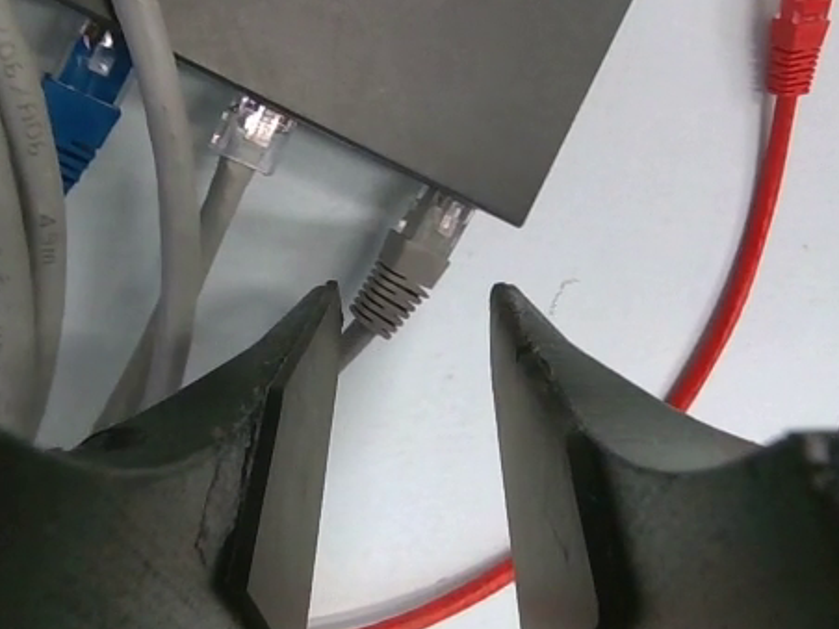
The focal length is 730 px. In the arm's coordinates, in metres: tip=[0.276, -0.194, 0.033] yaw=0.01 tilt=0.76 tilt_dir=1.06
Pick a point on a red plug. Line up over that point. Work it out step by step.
Red plug: at (800, 21)
Going straight down, the gripper lands at: (389, 289)
Error right in the image ≈ 0.128 m
Error up in the image ≈ 0.057 m
Image right, in the arm's axes = (cos(yaw), sin(yaw)) = (cos(0.01), sin(0.01)) = (1.000, 0.010)
Image up, in the arm's axes = (-sin(yaw), cos(yaw)) = (-0.010, 1.000)
Move = error right · image right + error up · image up = 0.128 · (1.000, 0.010) + 0.057 · (-0.010, 1.000) = (0.127, 0.058) m
New position = tip + move = (0.276, -0.194) + (0.127, 0.058) = (0.403, -0.136) m
Distance to move = √(0.127² + 0.058²) = 0.140 m
Lined up to begin with (within 0.02 m)? 0.140 ≥ 0.02, so no
